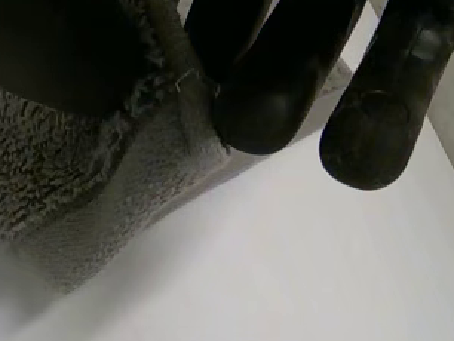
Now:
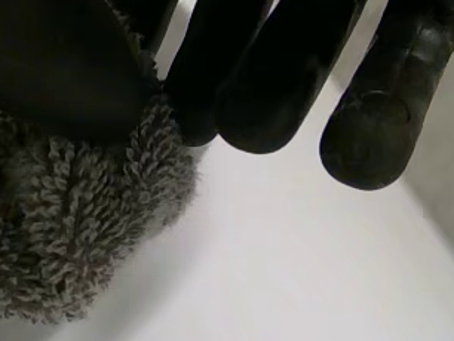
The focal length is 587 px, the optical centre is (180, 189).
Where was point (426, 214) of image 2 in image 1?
out of view
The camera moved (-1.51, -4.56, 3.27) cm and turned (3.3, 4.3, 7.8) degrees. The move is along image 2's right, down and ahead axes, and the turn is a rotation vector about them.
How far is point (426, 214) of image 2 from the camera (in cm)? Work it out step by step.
Same point in image 1: out of view, so can't triangulate
Estimated depth ~ 60.8 cm
